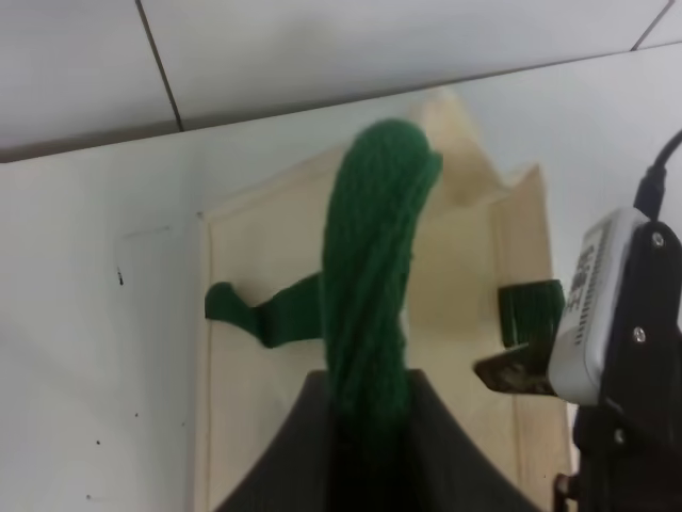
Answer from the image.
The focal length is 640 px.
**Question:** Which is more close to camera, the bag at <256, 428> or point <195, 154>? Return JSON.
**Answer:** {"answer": "bag at <256, 428>"}

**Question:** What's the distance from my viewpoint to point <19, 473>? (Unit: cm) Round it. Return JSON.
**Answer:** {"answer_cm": 45}

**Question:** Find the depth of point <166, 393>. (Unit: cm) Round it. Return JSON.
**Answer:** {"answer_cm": 47}

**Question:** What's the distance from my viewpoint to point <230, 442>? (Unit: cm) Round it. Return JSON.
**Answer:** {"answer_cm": 45}

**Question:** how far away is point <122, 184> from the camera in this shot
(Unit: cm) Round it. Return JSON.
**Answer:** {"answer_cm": 51}

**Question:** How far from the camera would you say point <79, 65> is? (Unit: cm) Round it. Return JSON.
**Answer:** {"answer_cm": 49}

